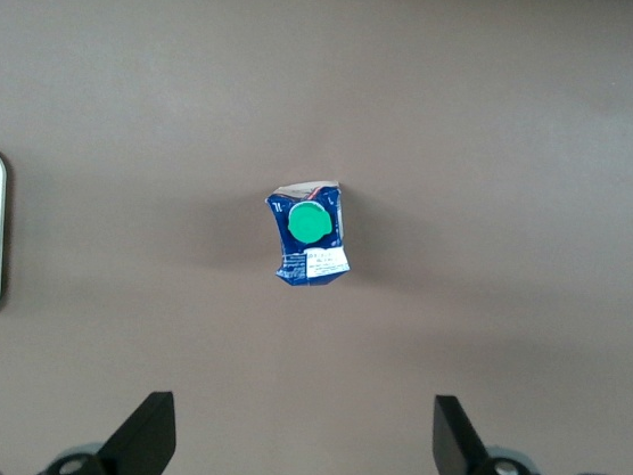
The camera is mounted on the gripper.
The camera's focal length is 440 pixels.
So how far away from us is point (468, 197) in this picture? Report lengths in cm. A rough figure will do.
Close to 54 centimeters.
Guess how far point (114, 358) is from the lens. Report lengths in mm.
594 millimeters or so.
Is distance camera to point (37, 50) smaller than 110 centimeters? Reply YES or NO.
YES.
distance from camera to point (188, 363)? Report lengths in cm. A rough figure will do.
59 centimeters, roughly.
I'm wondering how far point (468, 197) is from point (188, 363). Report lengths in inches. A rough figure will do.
Estimated: 17 inches.
